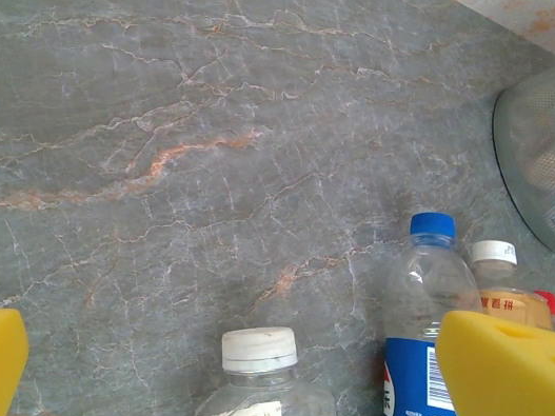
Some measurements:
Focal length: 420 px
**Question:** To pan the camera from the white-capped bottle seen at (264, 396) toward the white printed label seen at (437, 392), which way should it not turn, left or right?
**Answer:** Left

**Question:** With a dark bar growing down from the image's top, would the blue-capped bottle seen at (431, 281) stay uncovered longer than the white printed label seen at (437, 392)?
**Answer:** No

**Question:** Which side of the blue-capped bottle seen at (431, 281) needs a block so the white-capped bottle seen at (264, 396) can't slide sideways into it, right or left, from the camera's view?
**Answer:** Left

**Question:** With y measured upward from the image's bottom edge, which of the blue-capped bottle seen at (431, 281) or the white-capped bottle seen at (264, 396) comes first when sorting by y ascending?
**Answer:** The white-capped bottle

